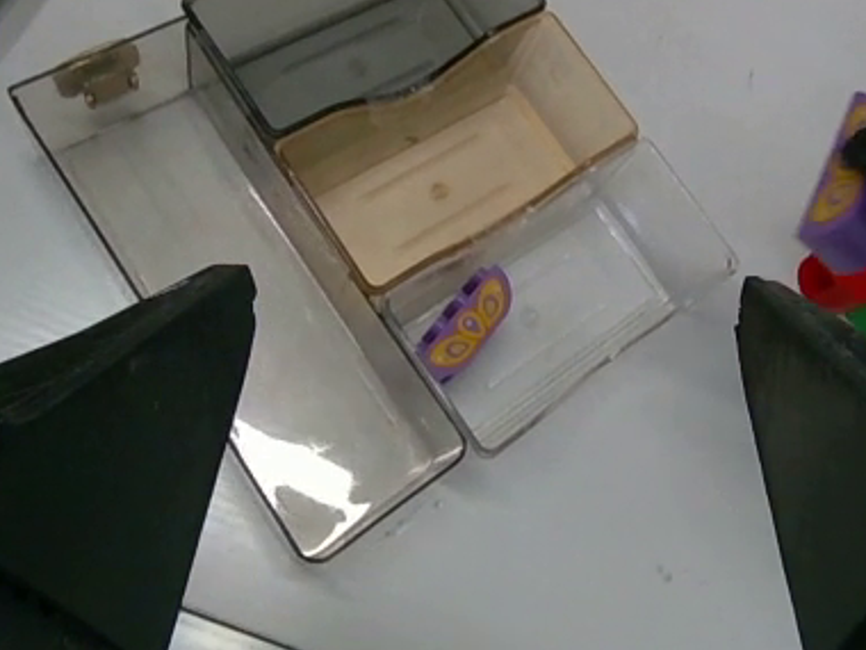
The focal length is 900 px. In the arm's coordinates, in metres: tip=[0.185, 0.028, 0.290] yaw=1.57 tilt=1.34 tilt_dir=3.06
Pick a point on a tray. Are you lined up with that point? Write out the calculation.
Tray: at (142, 126)
Going straight down, the gripper lands at: (310, 491)
Gap right in the picture ≈ -0.098 m
Gap up in the picture ≈ 0.165 m
Picture right, in the arm's axes = (cos(yaw), sin(yaw)) = (cos(1.57), sin(1.57)) = (0.001, 1.000)
Picture up, in the arm's axes = (-sin(yaw), cos(yaw)) = (-1.000, 0.001)
Move = gap right · picture right + gap up · picture up = -0.098 · (0.001, 1.000) + 0.165 · (-1.000, 0.001) = (-0.165, -0.098) m
Goal = tip + move = (0.185, 0.028) + (-0.165, -0.098) = (0.020, -0.070) m
Distance to move = √((-0.165)² + (-0.098)²) = 0.192 m
Lined up (within 0.02 m)? 0.192 ≥ 0.02, so no
